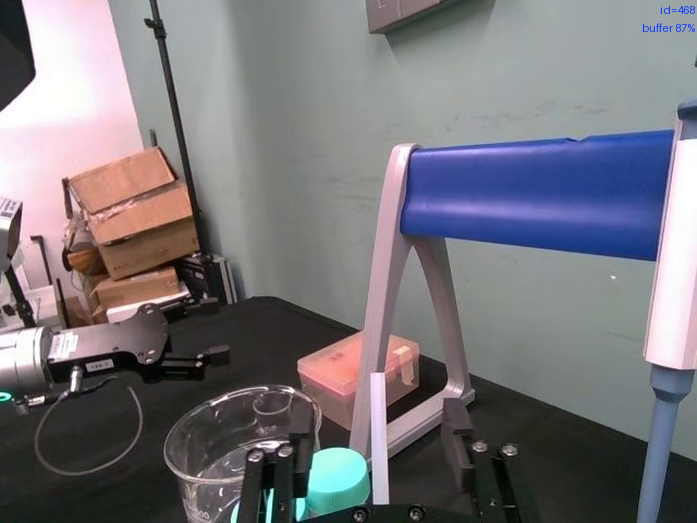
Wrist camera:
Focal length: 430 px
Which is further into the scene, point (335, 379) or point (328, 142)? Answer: point (328, 142)
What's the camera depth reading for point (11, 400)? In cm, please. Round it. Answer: approx. 36 cm
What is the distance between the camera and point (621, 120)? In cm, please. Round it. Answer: approx. 56 cm
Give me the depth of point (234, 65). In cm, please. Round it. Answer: approx. 133 cm
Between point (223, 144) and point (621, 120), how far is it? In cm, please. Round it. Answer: approx. 129 cm
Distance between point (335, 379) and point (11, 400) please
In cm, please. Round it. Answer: approx. 28 cm
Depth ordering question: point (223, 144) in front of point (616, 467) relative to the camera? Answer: no
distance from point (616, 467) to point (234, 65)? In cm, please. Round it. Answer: approx. 139 cm
